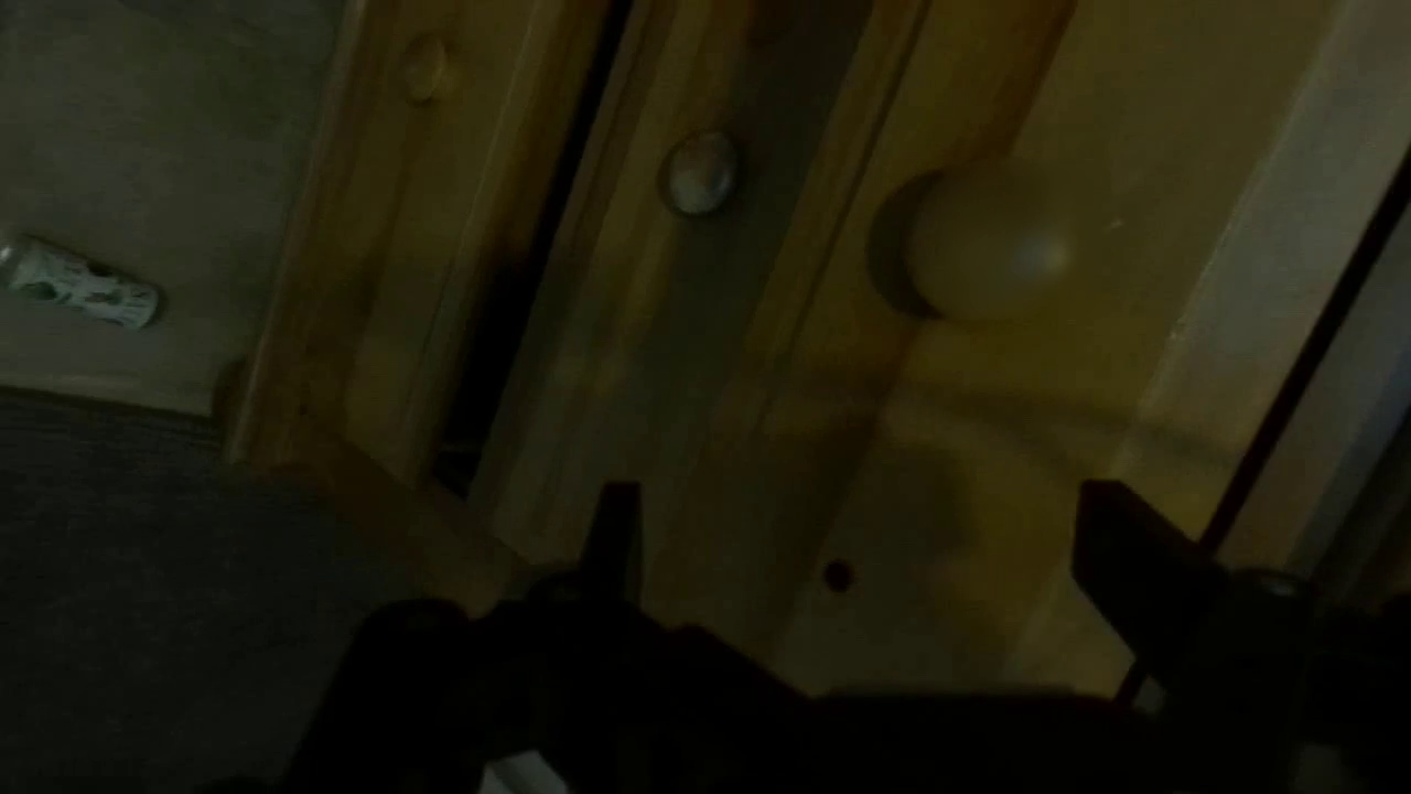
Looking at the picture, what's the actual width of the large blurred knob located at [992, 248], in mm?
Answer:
Close to 44 millimeters.
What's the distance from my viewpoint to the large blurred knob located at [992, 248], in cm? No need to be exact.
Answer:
Roughly 21 centimeters.
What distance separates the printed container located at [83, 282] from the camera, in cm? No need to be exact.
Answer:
I'd say 63 centimeters.
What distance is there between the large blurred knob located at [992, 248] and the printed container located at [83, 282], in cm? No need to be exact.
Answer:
approx 71 centimeters
